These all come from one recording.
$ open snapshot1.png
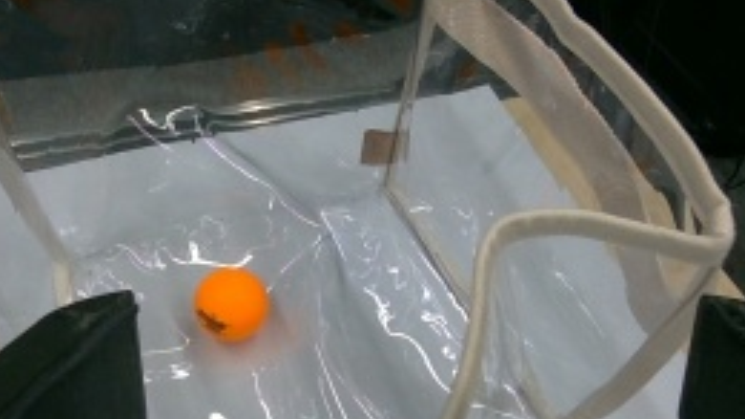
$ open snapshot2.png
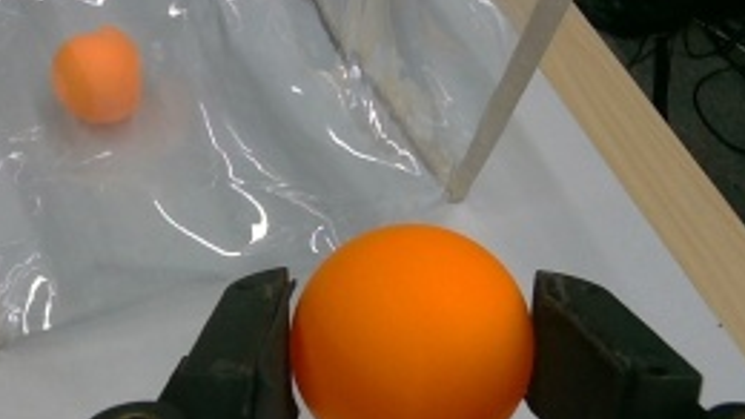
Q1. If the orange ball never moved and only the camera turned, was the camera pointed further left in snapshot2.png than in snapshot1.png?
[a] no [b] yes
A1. a

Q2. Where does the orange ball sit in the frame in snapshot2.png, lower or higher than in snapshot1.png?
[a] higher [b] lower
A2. a

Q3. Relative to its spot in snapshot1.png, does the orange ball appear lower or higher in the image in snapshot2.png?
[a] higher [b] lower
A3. a

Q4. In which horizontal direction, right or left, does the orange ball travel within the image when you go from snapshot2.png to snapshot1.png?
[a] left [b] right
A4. b

